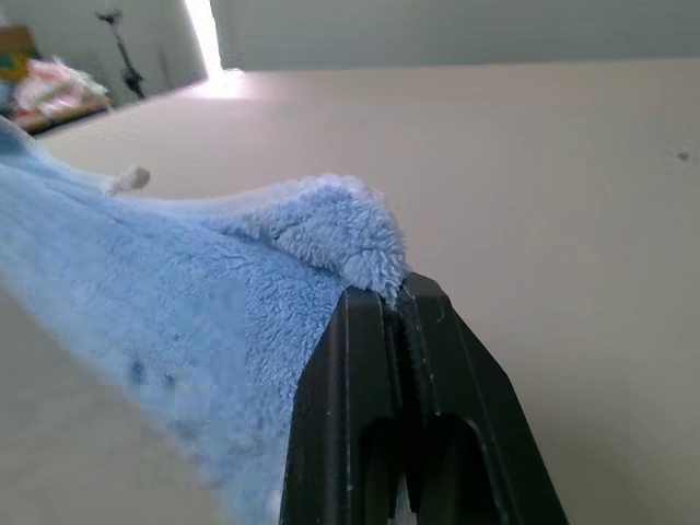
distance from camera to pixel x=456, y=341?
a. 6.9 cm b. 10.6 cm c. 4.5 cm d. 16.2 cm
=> a
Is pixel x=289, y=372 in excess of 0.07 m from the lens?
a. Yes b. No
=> a
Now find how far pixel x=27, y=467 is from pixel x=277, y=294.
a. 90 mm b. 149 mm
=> b
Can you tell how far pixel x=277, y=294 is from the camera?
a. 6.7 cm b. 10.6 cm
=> b
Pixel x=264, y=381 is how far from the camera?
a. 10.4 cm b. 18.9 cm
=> a
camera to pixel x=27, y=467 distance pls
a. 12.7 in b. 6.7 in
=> b
